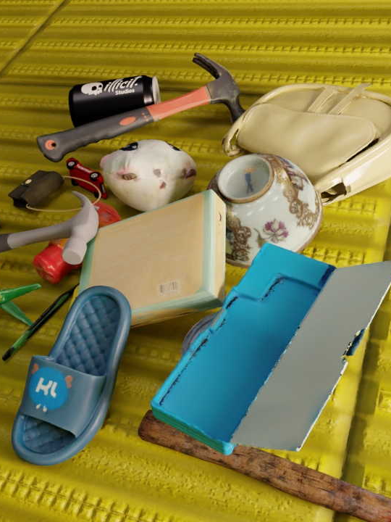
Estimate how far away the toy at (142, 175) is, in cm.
97.6
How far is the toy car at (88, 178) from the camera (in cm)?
103.0
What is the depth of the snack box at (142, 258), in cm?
80.9
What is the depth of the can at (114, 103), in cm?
112.2
